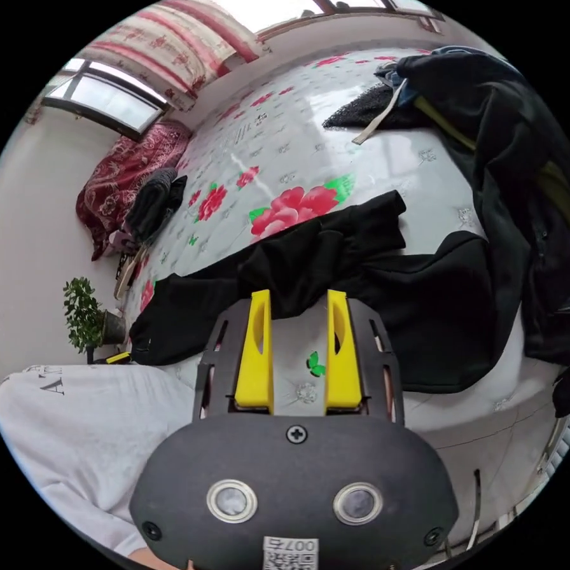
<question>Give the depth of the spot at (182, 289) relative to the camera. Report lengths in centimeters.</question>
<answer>roughly 47.2 centimeters</answer>
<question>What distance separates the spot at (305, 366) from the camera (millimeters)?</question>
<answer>roughly 266 millimeters</answer>
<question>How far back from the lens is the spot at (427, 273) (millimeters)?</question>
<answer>roughly 176 millimeters</answer>
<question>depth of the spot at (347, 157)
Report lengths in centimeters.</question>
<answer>roughly 32.4 centimeters</answer>
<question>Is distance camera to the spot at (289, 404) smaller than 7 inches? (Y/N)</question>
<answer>N</answer>
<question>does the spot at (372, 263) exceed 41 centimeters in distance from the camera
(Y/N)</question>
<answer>N</answer>
